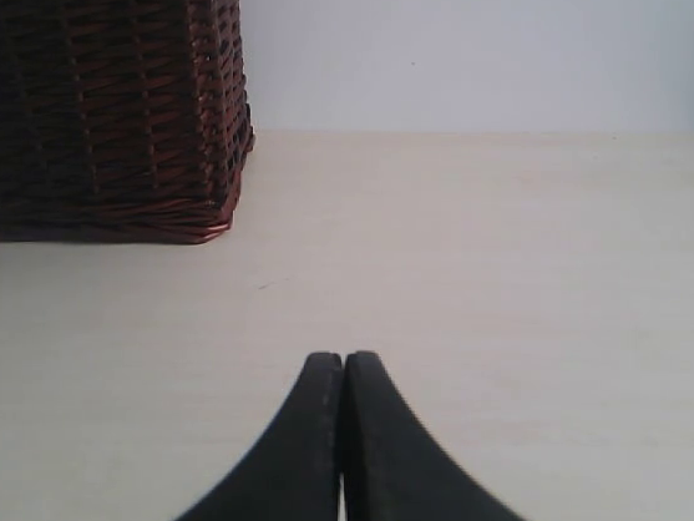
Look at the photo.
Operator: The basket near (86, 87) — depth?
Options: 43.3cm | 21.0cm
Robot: 43.3cm
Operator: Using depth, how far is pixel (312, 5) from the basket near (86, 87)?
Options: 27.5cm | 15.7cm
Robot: 27.5cm
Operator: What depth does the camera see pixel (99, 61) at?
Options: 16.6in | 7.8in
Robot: 16.6in
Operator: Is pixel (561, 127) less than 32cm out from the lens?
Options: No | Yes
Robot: No
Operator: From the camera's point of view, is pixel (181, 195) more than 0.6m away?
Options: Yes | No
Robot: No
